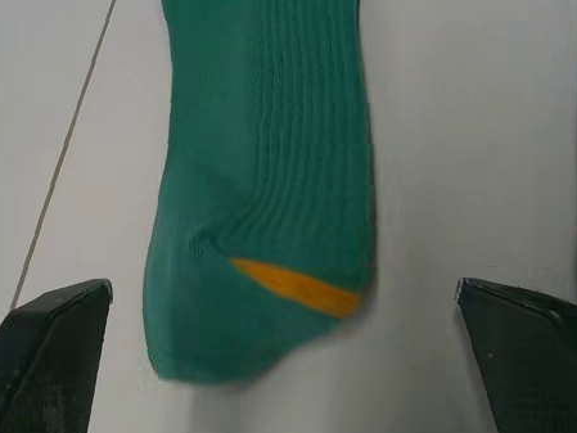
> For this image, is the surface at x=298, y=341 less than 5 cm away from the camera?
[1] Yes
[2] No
2
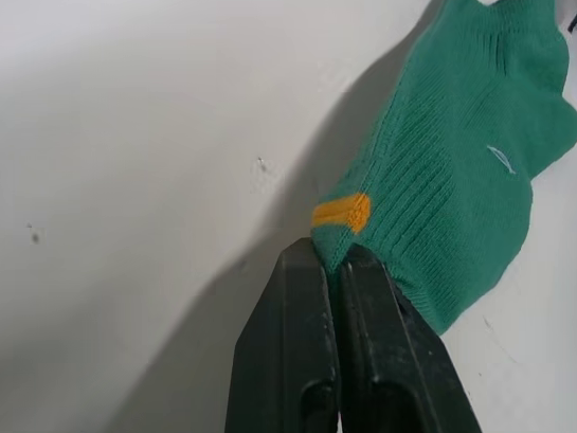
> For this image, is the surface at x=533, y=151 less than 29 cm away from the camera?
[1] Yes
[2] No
1
